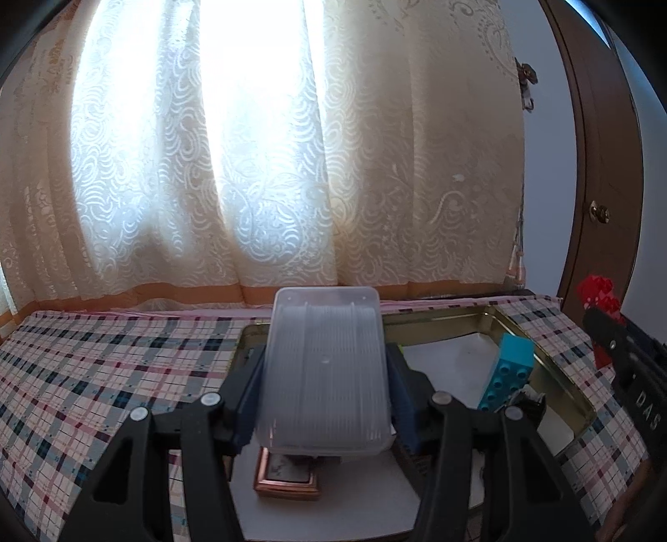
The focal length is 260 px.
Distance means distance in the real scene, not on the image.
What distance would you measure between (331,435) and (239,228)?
29.5 cm

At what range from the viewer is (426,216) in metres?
0.32

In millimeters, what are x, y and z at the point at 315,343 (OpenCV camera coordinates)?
(-5, 25, 107)

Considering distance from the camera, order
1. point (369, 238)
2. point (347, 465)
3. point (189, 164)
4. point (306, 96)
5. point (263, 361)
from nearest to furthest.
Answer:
point (263, 361) < point (347, 465) < point (306, 96) < point (189, 164) < point (369, 238)

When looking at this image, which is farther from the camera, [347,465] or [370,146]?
[370,146]

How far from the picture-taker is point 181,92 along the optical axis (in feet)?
0.68

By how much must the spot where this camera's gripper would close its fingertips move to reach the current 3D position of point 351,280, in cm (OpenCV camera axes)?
(3.6, -4.2, 23.8)

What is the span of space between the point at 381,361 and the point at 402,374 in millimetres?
13

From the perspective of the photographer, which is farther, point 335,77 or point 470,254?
point 470,254

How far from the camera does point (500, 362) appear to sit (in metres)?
0.15

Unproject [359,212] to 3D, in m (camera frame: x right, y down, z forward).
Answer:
(0.044, -0.096, 0.323)

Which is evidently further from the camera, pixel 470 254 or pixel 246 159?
pixel 470 254

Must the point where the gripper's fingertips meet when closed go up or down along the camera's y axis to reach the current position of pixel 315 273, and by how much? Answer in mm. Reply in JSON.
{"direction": "up", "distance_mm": 51}

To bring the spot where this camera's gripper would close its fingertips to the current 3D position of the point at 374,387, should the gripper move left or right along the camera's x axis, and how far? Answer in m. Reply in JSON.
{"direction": "right", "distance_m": 0.020}

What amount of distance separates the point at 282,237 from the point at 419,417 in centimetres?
28.5

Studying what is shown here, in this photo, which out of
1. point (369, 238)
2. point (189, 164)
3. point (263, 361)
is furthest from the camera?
point (369, 238)

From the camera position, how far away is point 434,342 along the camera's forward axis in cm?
27.1

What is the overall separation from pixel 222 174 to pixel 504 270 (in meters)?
0.48

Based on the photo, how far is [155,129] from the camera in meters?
0.24

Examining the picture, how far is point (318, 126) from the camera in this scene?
26.1cm

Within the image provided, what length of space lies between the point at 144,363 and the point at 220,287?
16.0 cm

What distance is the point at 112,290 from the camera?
1.068ft

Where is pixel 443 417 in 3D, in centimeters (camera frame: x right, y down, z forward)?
(3.7, 4.2, 6.7)

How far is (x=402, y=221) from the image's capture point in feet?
1.07

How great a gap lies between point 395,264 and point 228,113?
307 millimetres

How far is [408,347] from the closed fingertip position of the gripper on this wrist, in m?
0.17

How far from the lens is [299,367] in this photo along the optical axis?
0.10 m
